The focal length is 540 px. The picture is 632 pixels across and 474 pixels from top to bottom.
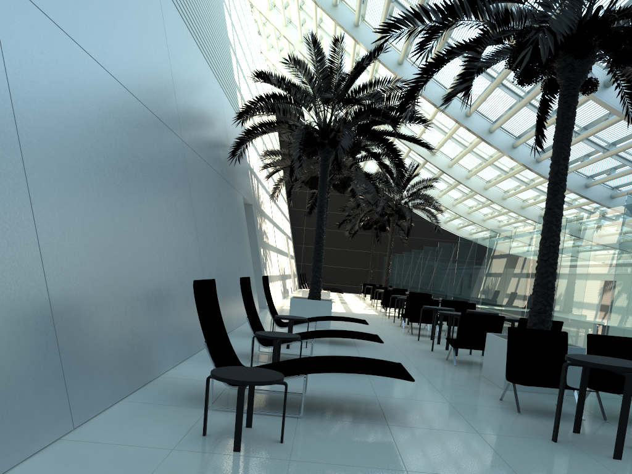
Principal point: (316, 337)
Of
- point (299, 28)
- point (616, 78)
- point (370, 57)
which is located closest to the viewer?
point (616, 78)

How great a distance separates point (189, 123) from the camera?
9.31 meters

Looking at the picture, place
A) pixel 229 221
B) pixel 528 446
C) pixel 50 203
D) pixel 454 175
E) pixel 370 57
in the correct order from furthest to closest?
pixel 454 175, pixel 229 221, pixel 370 57, pixel 528 446, pixel 50 203

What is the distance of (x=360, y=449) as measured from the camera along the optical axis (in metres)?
4.15

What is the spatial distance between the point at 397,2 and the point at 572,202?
11018mm

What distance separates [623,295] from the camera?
6.88 m

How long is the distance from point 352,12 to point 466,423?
56.6 feet

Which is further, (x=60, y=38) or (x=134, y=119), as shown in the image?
(x=134, y=119)

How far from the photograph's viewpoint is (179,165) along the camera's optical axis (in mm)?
8183

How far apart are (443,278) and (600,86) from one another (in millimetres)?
7265

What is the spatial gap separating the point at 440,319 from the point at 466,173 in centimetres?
1526

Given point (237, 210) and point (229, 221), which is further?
point (237, 210)

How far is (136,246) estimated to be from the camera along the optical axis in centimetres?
583

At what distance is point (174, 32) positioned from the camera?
29.8ft

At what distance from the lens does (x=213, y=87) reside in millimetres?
12238

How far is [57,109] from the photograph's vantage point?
14.4ft

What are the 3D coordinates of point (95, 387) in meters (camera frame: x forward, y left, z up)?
(4.44, 1.82, -0.42)

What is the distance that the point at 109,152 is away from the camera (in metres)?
5.42

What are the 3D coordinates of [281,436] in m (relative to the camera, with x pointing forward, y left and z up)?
(4.11, 0.27, -0.76)

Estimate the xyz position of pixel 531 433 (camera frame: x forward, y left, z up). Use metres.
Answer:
(5.03, -2.01, -0.90)

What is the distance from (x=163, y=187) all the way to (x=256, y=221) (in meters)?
10.2

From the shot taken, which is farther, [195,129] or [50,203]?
[195,129]

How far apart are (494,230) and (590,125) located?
18.8 feet
